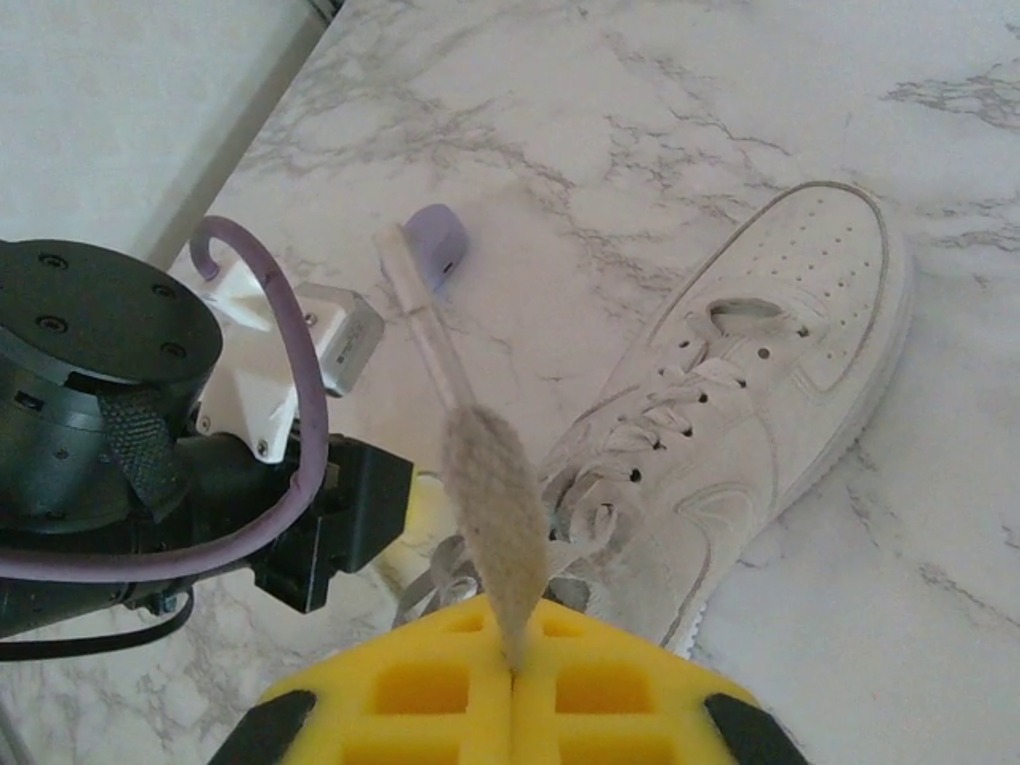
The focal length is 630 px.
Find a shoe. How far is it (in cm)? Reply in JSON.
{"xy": [756, 375], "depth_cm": 20.2}
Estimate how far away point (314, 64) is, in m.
0.626
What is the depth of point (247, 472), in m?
0.227
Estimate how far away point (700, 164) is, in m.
0.341
